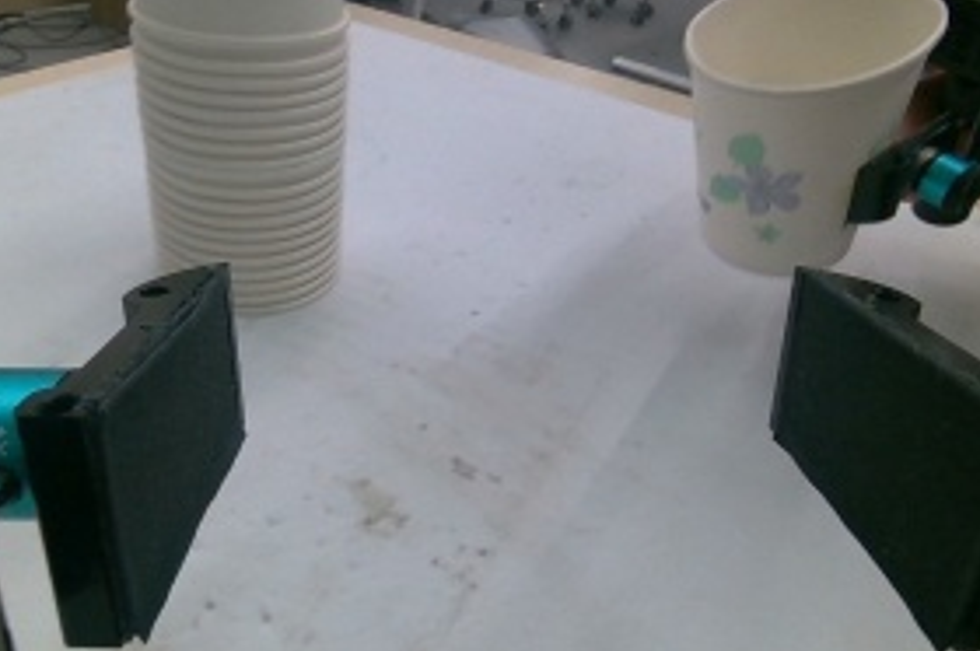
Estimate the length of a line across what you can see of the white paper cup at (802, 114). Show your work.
Physical size ≈ 6.2 cm
Endpoints: (690, 66), (880, 148)
Apparent size = √((880 − 690)² + (148 − 66)²) = 207 px
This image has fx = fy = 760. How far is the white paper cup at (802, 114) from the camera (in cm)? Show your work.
Depth = focal length × physical size / apparent size = 760 × 6.2 / 207 = 22.8 cm
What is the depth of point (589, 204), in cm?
39.7
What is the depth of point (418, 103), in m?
0.487
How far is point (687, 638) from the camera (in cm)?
19.5
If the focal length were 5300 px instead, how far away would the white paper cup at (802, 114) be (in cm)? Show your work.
Depth = focal length × physical size / apparent size = 5300 × 6.2 / 207 = 158.7 cm
